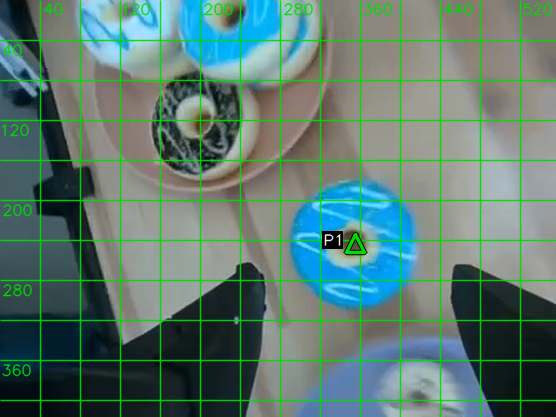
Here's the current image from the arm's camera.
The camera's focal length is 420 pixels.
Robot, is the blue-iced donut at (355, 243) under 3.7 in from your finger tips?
No.
